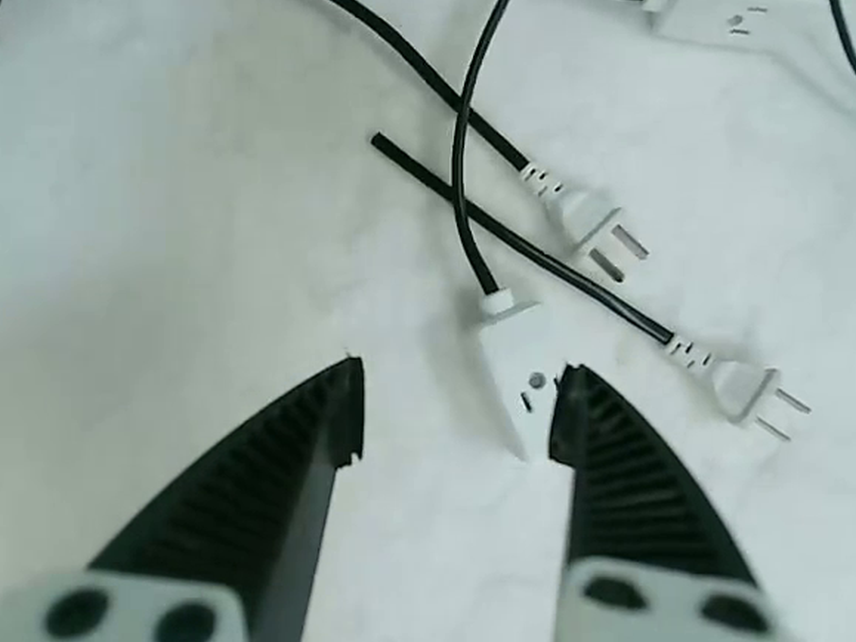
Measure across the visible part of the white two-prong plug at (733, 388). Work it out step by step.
Physical size ≈ 2.0 cm
Opposite edges: (725, 415), (743, 361)
Size in pixels = √((743 − 725)² + (415 − 361)²) = 57 px
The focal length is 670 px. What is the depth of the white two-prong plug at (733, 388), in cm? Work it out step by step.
Distance from the camera = focal length × physical size / size in pixels = 670 × 2.0 / 57 = 23.5 cm
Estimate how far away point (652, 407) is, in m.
0.235
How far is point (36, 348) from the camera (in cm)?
21.6
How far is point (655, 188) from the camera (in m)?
0.242
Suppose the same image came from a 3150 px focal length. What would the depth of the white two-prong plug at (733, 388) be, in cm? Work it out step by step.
Distance from the camera = focal length × physical size / size in pixels = 3150 × 2.0 / 57 = 110.5 cm
